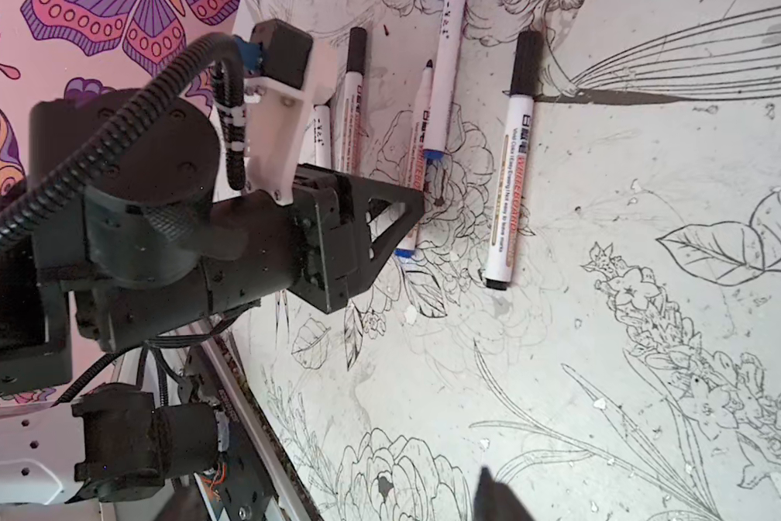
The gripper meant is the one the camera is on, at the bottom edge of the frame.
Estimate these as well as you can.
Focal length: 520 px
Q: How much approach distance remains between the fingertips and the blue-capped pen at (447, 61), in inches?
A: About 11.1 inches.
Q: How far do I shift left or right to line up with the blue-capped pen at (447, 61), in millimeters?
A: Probably 77 millimeters to the right.
